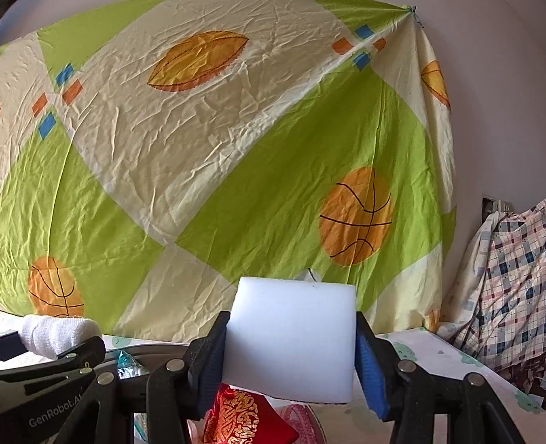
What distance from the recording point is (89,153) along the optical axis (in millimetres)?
295

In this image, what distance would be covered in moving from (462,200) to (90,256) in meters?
0.73

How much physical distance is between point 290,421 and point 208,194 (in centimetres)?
29.0

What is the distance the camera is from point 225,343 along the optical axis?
3.81 inches

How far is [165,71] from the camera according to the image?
30.8 cm

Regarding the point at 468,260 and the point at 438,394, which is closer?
the point at 438,394

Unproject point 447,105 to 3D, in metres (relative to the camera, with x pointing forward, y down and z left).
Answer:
(0.375, -0.254, -0.346)

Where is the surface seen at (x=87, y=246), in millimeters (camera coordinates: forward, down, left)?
(307, 28, 290)

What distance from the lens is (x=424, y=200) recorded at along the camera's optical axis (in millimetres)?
378

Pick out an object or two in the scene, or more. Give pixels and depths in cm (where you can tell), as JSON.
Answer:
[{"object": "towel", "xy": [56, 332]}, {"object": "sponge block", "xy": [290, 338], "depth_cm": 9.4}]

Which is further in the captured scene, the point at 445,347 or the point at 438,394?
the point at 445,347

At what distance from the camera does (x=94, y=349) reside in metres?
0.12

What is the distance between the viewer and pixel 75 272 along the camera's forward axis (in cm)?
30.7

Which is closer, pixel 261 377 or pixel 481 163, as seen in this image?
pixel 261 377

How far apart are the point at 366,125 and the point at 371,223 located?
16.9 cm

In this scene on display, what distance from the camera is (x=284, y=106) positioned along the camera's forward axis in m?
0.34

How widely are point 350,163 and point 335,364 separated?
1.143 ft

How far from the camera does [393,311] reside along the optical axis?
0.41 metres
